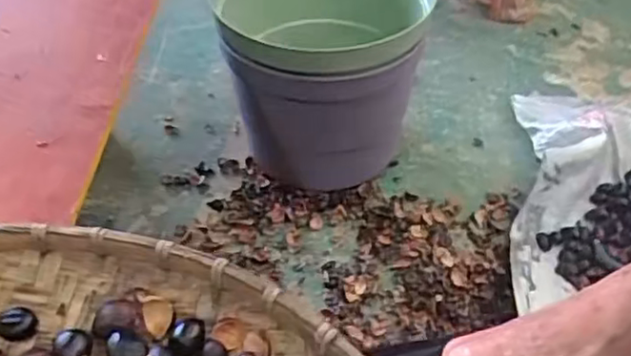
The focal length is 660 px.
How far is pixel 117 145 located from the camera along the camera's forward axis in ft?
3.36

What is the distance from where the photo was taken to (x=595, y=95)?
1.12 meters

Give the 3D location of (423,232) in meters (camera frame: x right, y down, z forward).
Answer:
(0.155, 0.078, 0.959)

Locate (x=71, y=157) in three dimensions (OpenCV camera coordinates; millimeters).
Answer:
(-203, -18, 555)

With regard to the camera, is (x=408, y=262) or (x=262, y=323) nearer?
(x=262, y=323)

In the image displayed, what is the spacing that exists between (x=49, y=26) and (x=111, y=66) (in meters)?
0.11

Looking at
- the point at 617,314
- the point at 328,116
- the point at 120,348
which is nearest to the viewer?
the point at 617,314

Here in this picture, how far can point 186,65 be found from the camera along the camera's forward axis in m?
1.24

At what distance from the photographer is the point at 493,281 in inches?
35.35

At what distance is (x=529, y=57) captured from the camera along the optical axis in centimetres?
121.5

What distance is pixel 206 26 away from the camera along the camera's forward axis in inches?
50.49

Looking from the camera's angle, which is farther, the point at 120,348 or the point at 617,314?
the point at 120,348

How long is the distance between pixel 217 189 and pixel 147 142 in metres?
0.14

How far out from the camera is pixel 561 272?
0.92 meters

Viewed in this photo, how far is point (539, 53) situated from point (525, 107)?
0.18 meters

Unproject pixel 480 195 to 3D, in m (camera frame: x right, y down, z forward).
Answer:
(0.254, 0.026, 1.020)

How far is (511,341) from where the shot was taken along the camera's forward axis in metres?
0.30

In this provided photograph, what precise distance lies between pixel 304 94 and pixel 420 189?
27.6 cm

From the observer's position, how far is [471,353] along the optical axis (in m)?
0.30

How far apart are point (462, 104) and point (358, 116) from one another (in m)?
0.32

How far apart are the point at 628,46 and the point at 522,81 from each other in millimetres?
230

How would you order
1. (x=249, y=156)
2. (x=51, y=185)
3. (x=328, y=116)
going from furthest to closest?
(x=249, y=156)
(x=328, y=116)
(x=51, y=185)
